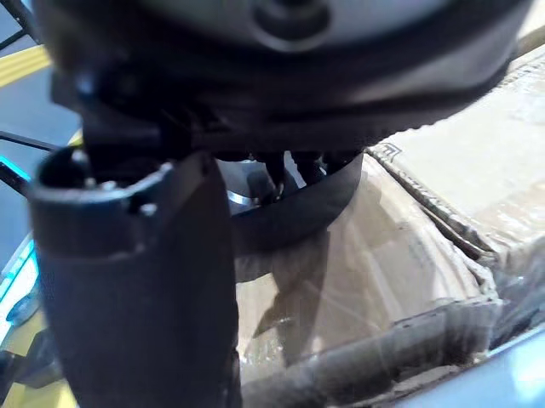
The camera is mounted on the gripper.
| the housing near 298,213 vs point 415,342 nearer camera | point 415,342 |
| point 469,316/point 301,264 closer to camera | point 469,316 |
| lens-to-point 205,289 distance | 6.1 cm |
